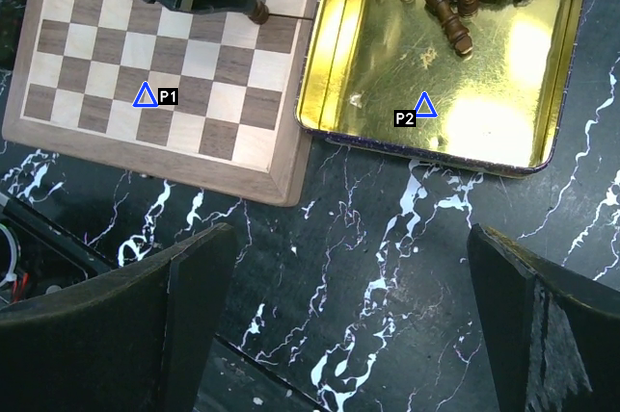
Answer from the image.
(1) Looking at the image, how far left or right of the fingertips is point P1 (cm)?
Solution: 17.8 centimeters to the left
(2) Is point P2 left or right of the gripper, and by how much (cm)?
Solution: 5.1 centimeters to the right
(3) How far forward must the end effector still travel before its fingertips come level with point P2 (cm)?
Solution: 16.8 centimeters
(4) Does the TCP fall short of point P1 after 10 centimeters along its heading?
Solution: yes
